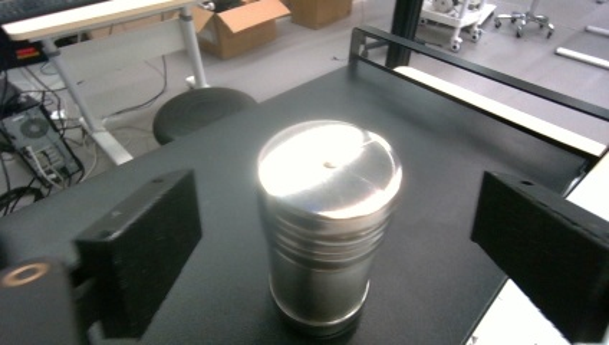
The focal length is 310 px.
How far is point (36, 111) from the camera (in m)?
1.131
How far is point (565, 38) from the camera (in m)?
2.593
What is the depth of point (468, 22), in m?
2.349
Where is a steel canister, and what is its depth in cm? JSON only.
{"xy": [326, 222], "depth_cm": 7.1}
